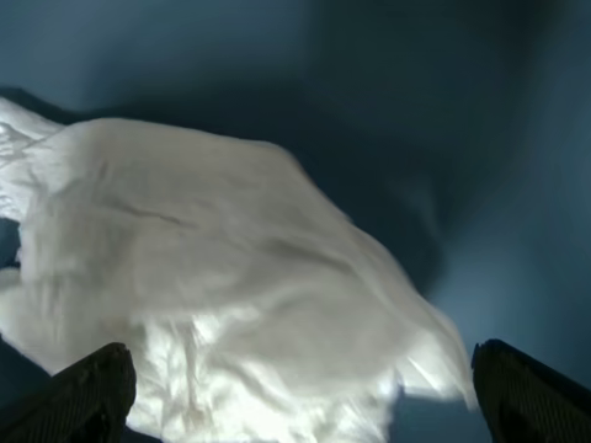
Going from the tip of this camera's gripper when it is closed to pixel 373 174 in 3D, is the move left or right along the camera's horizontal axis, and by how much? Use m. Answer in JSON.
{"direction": "right", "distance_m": 0.023}

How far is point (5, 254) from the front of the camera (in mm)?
108

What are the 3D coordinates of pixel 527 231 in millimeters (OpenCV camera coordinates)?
(77, 3, 130)

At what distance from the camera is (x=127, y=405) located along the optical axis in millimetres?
93

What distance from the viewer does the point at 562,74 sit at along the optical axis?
0.121 m

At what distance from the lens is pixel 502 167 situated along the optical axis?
12.4 cm

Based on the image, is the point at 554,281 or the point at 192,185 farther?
the point at 554,281

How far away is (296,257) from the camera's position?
4.53 inches

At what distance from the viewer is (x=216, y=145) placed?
109mm

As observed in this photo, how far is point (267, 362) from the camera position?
0.380ft

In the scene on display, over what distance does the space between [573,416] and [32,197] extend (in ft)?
0.415

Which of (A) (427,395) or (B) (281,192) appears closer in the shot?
(B) (281,192)

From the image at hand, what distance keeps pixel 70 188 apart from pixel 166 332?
4.7cm

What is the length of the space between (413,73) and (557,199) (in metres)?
0.065

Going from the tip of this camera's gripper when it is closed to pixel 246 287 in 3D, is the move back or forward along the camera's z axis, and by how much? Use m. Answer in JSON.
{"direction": "forward", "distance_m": 0.019}

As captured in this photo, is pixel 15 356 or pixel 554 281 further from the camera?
pixel 554 281

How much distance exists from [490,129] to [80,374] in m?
0.124

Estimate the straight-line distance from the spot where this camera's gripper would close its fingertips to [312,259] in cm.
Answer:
3.1

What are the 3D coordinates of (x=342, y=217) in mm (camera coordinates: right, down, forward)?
(14, -1, 119)

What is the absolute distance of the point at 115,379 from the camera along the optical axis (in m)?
0.087

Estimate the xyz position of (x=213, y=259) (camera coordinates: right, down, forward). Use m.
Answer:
(-0.023, 0.010, 0.112)

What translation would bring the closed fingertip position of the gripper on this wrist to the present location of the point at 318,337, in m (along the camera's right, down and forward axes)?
(0.006, 0.000, 0.022)

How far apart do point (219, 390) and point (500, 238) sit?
0.100 metres

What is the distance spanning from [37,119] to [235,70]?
52mm

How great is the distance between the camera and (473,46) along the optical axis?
0.115 m
